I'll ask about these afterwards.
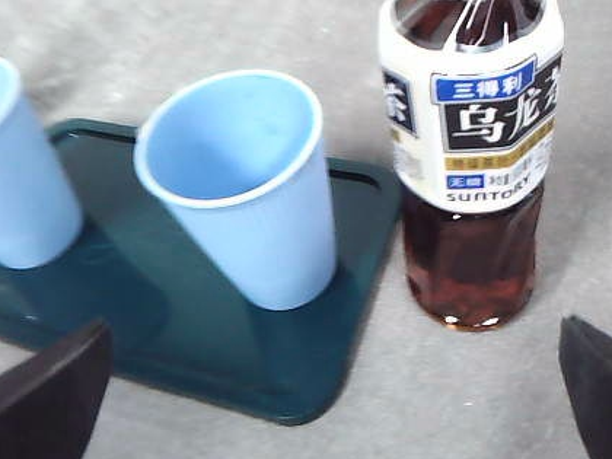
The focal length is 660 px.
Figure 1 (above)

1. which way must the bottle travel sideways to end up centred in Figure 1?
Left
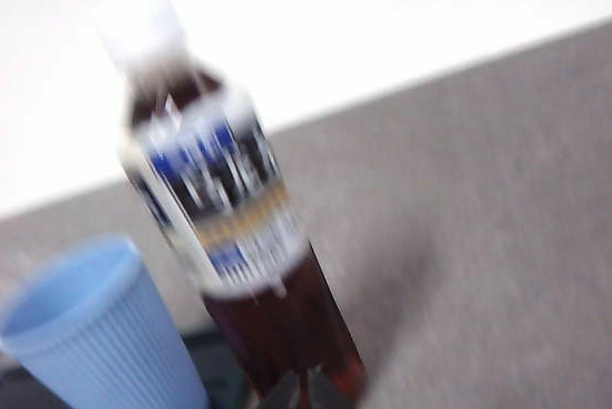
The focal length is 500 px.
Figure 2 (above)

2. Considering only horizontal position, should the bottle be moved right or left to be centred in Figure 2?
Right
